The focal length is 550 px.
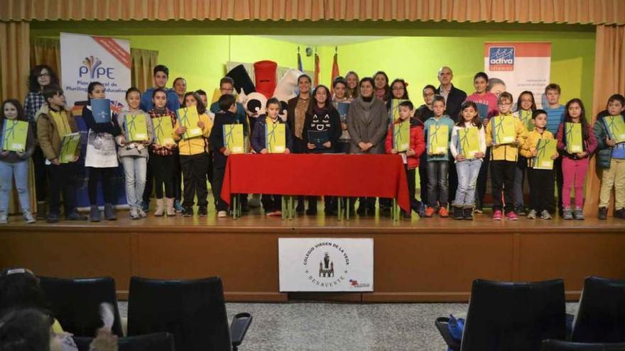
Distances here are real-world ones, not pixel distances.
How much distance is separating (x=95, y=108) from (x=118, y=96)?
1012 mm

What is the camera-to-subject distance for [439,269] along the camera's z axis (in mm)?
4602

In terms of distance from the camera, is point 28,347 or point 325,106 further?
point 325,106

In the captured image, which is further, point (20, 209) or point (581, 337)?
point (20, 209)

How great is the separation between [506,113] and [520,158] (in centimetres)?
55

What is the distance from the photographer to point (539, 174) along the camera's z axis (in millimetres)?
5230

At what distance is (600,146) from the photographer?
534cm

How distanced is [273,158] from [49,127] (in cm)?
210

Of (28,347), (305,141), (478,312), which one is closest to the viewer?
(28,347)

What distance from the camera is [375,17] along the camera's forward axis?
5539 millimetres

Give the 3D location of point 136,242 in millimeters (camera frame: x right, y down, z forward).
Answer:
(-1510, 571, 4676)

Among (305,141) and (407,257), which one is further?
(305,141)

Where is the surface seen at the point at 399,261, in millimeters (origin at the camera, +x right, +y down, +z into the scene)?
(732, 723, 4598)

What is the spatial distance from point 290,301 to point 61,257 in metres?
2.02

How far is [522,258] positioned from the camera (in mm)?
4652

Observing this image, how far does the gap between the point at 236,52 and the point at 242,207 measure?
3.92 meters

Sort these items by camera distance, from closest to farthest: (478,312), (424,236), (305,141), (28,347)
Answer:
(28,347), (478,312), (424,236), (305,141)

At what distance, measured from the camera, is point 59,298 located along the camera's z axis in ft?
8.21

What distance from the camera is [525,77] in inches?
245

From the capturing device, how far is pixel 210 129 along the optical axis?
526 cm

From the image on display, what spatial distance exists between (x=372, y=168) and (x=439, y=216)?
96 centimetres

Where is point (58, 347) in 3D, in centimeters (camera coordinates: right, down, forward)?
(-70, 47, 150)

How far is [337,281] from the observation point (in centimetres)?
449
